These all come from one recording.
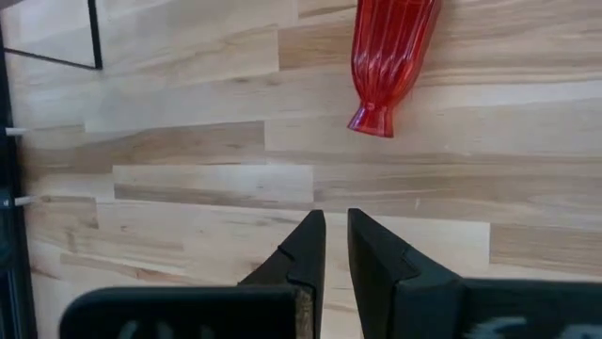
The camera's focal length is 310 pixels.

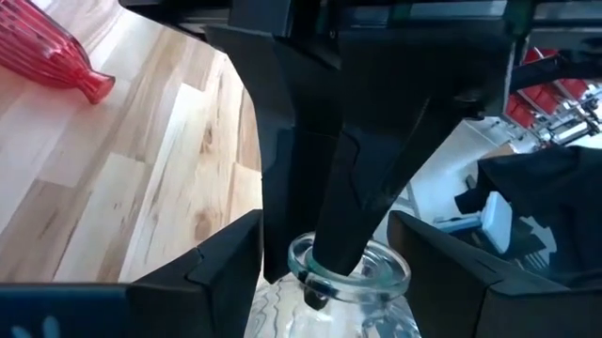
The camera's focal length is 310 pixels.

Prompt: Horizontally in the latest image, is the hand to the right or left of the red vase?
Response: right

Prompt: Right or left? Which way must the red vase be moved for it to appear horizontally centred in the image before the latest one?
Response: left

